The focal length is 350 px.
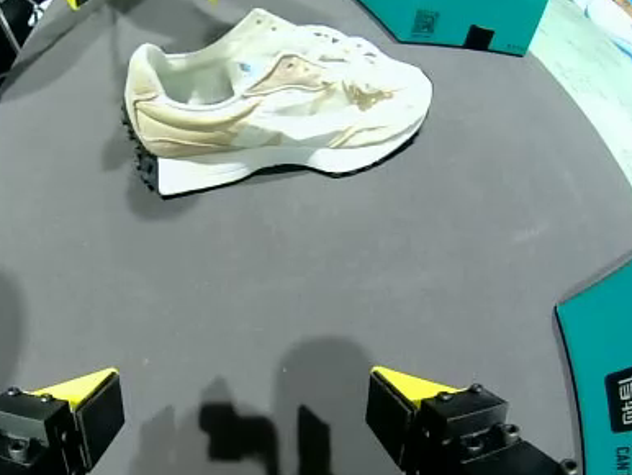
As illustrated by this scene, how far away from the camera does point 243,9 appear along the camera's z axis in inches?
18.05

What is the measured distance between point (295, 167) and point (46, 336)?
0.856ft

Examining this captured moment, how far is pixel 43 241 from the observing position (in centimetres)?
24.3

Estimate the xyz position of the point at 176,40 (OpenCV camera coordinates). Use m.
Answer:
(-0.181, -0.281, 0.401)

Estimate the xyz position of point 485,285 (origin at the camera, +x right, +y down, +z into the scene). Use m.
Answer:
(0.151, 0.040, 0.278)

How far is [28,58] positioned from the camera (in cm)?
38.0

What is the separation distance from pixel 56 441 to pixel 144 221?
23.9 cm

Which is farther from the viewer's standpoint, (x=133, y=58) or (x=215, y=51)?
(x=215, y=51)

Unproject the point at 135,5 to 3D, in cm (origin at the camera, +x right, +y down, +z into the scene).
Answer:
(-29.9, -43.0, 46.3)

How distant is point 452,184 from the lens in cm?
32.5

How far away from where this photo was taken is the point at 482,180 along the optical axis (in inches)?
13.16

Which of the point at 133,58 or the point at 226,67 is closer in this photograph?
the point at 133,58

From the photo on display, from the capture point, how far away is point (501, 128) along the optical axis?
0.38 m

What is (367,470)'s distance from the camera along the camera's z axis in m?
0.20

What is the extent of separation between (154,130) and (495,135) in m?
0.37

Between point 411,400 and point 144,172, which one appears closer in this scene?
point 411,400

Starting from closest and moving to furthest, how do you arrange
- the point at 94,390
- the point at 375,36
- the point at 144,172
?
the point at 94,390 → the point at 144,172 → the point at 375,36

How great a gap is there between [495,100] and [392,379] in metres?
0.45

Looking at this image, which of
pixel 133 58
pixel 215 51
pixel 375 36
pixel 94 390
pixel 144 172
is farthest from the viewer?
pixel 375 36

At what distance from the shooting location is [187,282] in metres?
0.25

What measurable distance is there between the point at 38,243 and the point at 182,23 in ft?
1.27

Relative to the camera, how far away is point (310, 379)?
227mm

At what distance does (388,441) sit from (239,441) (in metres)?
0.15
